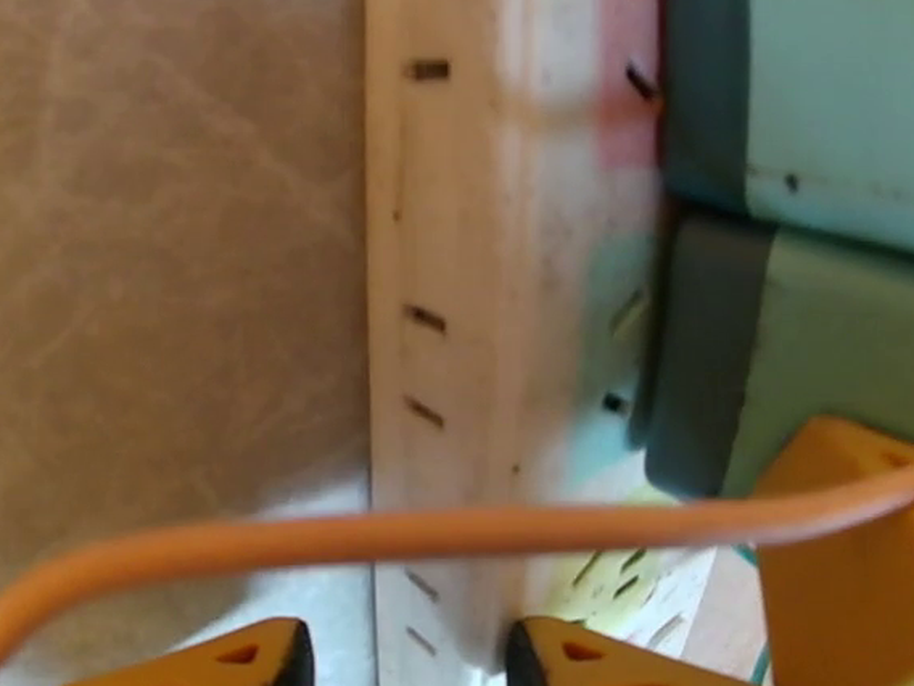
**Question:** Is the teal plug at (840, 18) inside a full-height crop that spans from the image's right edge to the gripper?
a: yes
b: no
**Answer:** a

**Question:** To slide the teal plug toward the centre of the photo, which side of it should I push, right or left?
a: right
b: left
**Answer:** a

